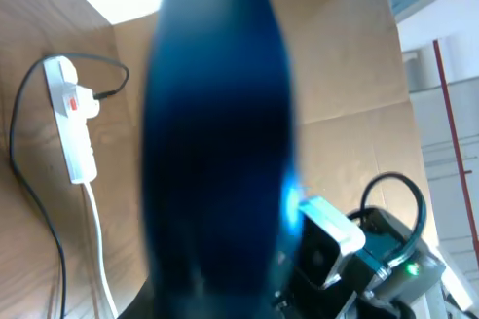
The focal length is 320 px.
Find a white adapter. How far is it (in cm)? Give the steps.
Pixel: (74, 102)
Edge pixels: (64, 58), (93, 178)
Size in the image = sqrt((93 - 64)^2 + (178 - 58)^2) = 123 px
True size: about 20.3 cm
Depth = focal length * true size / size in the image = 320 * 20.3 / 123 = 52.8 cm
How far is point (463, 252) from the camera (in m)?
2.937
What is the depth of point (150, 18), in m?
0.932
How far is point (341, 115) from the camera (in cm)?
87.0
